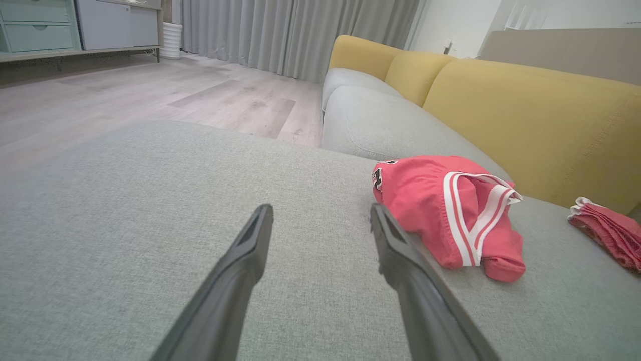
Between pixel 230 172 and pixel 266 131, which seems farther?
pixel 266 131

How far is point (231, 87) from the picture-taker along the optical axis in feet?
7.475

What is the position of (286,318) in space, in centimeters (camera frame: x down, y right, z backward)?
(9.8, -2.7, -18.6)

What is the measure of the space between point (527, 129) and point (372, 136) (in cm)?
53.7

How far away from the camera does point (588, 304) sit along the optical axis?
0.264 metres

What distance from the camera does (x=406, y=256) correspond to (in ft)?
0.253

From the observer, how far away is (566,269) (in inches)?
12.04

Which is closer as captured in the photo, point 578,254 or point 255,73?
point 578,254

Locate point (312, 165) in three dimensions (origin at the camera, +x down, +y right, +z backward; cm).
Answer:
(-4.1, -1.4, -39.4)

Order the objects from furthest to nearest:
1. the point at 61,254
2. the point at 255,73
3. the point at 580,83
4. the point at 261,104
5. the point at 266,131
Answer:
1. the point at 255,73
2. the point at 261,104
3. the point at 266,131
4. the point at 580,83
5. the point at 61,254

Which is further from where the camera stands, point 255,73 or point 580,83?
point 255,73

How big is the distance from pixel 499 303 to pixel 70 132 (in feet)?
5.088

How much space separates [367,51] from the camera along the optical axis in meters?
2.614

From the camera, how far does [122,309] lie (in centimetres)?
16.6

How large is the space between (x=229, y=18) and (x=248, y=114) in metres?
2.479

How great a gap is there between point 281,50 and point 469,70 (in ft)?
9.657

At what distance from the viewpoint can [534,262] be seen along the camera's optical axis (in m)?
0.300

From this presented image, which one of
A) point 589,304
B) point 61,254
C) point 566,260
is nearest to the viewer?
point 61,254

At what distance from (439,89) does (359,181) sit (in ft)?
4.576

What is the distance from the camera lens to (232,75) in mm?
2771

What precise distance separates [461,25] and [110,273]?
2632 millimetres

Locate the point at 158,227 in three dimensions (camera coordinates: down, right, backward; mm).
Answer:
(35, -153, -226)

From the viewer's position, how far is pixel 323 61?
3.507 metres
